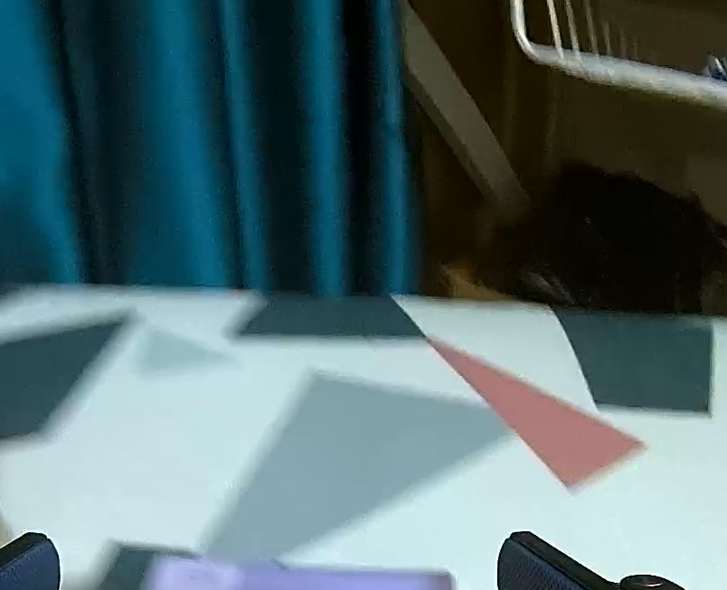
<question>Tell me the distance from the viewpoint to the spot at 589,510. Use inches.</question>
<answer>The depth is 9.7 in.</answer>
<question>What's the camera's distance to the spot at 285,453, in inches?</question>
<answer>It's roughly 11.1 in from the lens.</answer>
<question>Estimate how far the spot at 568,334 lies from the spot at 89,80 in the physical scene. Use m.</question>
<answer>They're about 0.357 m apart.</answer>
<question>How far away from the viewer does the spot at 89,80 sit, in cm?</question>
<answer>Around 43.1 cm.</answer>
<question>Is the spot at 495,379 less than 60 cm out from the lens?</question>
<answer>yes</answer>
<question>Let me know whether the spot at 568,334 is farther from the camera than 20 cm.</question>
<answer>yes</answer>
